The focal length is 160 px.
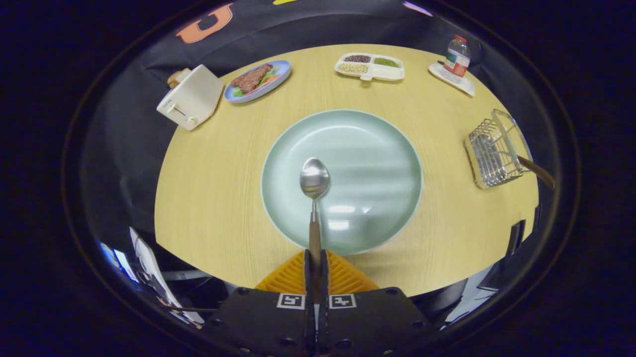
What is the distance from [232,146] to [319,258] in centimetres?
28.2

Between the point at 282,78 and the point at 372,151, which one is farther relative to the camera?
the point at 282,78

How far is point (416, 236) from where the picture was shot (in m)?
0.164

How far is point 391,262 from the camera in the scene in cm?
15.9

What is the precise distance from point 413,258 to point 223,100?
0.604 meters

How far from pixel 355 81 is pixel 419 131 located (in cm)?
18.5

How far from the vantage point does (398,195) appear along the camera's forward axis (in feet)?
0.588

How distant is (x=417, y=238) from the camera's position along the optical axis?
0.162m

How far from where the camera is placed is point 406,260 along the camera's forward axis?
155 mm

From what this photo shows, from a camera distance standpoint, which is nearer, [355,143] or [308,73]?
[355,143]

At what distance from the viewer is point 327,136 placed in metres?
0.225

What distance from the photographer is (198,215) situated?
9.66 inches

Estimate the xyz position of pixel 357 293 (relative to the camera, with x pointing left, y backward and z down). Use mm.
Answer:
(-19, -64, 68)

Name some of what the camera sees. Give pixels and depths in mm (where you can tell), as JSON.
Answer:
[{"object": "brown handle", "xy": [536, 171]}, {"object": "white toaster", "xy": [191, 97]}, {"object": "pale green plate", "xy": [378, 148], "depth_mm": 204}, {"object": "white coaster", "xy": [462, 84]}, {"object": "spoon", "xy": [314, 184], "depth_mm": 195}, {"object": "wire cutlery holder", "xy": [492, 153]}]

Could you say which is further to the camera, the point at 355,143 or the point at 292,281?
the point at 355,143

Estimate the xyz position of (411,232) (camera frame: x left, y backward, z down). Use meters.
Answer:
(-0.110, -0.167, 0.072)

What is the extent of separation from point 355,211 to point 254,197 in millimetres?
150

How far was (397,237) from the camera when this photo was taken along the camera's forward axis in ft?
0.556
